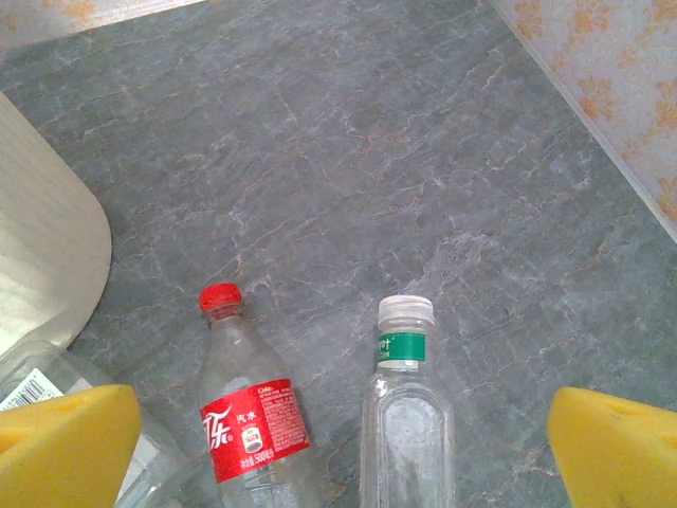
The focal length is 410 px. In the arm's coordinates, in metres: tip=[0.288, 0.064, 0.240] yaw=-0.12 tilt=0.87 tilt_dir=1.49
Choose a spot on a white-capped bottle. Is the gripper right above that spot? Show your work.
White-capped bottle: pixel (407, 415)
Going straight down, the gripper lands at: (358, 425)
Offset right in the image: about 0.031 m
Offset up in the image: about 0.006 m
Image right, in the arm's axes = (cos(yaw), sin(yaw)) = (cos(-0.12), sin(-0.12)) = (0.993, -0.120)
Image up, in the arm's axes = (-sin(yaw), cos(yaw)) = (0.120, 0.993)
Move = offset right * image right + offset up * image up = 0.031 * (0.993, -0.120) + 0.006 * (0.120, 0.993) = (0.032, 0.002) m
Goal = tip + move = (0.288, 0.064) + (0.032, 0.002) = (0.320, 0.066) m
Distance to move = sqrt(0.032^2 + 0.002^2) = 0.032 m
Lined up (within 0.02 m)? 0.032 >= 0.02, so no
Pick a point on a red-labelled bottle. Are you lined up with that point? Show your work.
Red-labelled bottle: pixel (252, 420)
Going straight down, the gripper lands at: (358, 425)
Offset right in the image: about -0.063 m
Offset up in the image: about 0.003 m
Image right, in the arm's axes = (cos(yaw), sin(yaw)) = (cos(-0.12), sin(-0.12)) = (0.993, -0.120)
Image up, in the arm's axes = (-sin(yaw), cos(yaw)) = (0.120, 0.993)
Move = offset right * image right + offset up * image up = -0.063 * (0.993, -0.120) + 0.003 * (0.120, 0.993) = (-0.062, 0.011) m
Goal = tip + move = (0.288, 0.064) + (-0.062, 0.011) = (0.226, 0.075) m
Distance to move = sqrt((-0.062)^2 + 0.011^2) = 0.063 m
Lined up (within 0.02 m)? 0.063 >= 0.02, so no
